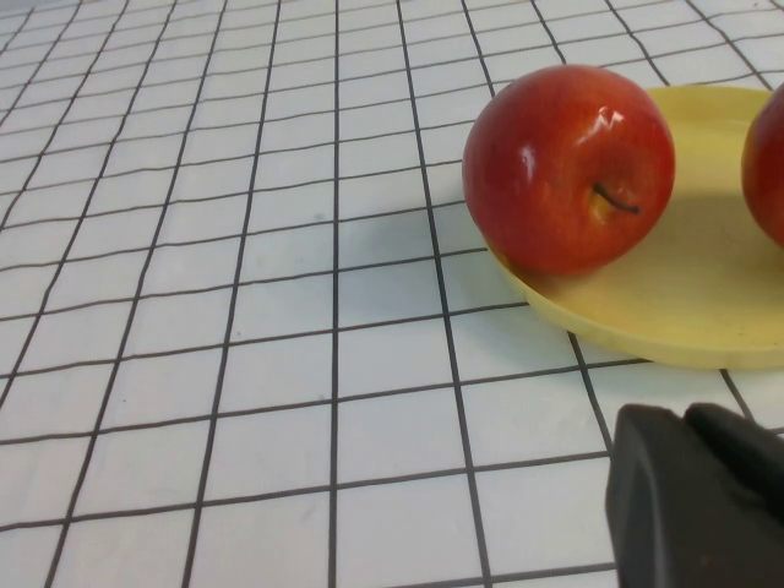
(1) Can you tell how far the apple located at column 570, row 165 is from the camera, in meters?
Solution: 0.267 m.
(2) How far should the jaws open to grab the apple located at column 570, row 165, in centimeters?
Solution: That'd be about 7.9 cm.
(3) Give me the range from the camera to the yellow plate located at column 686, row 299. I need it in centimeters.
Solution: The camera is 30.0 cm from the yellow plate located at column 686, row 299.
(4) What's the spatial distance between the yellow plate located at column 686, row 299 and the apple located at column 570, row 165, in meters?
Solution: It comes to 0.079 m.
